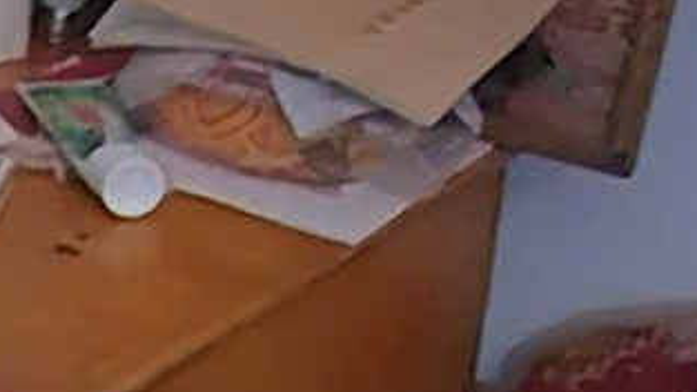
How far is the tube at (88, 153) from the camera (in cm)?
87.4
